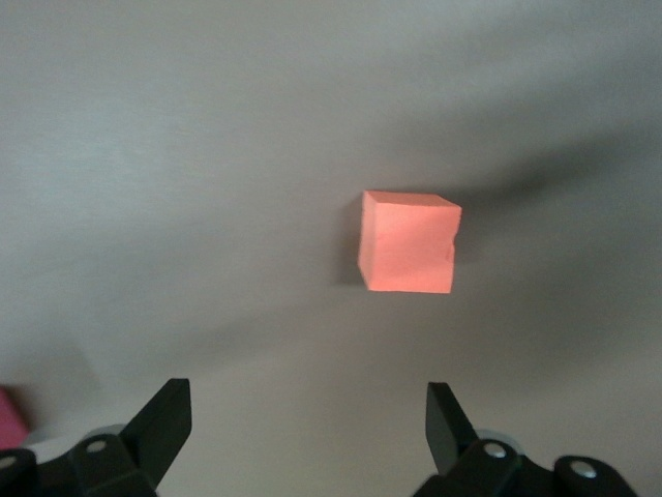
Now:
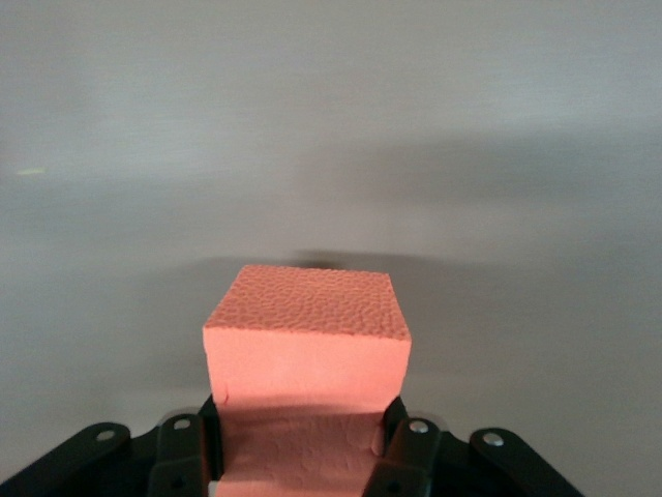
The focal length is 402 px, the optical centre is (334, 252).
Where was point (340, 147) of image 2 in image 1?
[131, 83]
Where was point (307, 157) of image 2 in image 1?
[113, 95]
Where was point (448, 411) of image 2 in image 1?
[264, 246]
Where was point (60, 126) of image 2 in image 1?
out of view
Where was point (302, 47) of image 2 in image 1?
[84, 22]
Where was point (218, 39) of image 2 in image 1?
[28, 29]
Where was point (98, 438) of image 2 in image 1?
on the gripper
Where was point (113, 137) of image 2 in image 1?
out of view
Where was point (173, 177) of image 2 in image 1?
[33, 129]
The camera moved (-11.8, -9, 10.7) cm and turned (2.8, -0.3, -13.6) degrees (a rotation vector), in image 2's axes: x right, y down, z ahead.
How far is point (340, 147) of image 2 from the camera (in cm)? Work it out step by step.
Same point in image 1: (131, 83)
Lens distortion: small
With the camera's turn undone = (131, 83) rotated by (-2.8, 0.3, 13.6) degrees = (180, 65)
Disparity in x = 180 - 340 = -160 px
Pixels from centre = 180 - 334 = -154 px
Depth = (focal length * move right - pixels from centre * move ahead) / disparity = (402 * (-11.8) - (-154) * 10.7) / (-160) = (-4743.6 - (-1647.8)) / (-160) = -3095.8 / (-160) = 19.3 cm
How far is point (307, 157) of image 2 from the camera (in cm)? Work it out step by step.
Same point in image 1: (113, 95)
Lens distortion: small
With the camera's turn undone = (113, 95) rotated by (-2.8, 0.3, 13.6) degrees = (160, 72)
Disparity in x = 160 - 307 = -147 px
Pixels from centre = 160 - 334 = -174 px
Depth = (focal length * move right - pixels from centre * move ahead) / disparity = (402 * (-11.8) - (-174) * 10.7) / (-147) = (-4743.6 - (-1861.8)) / (-147) = -2881.8 / (-147) = 19.6 cm
